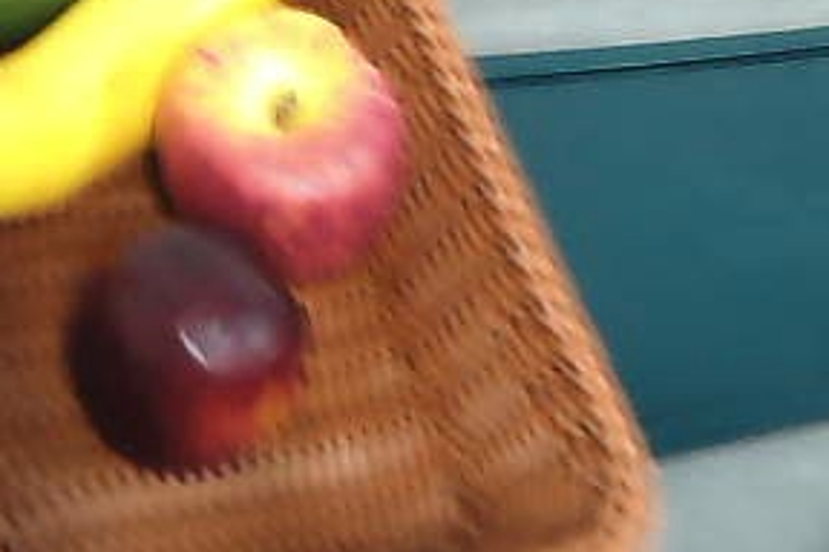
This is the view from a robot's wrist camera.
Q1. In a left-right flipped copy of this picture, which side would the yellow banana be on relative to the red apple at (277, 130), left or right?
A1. Right.

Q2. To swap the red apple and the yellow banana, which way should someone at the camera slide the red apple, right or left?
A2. Left.

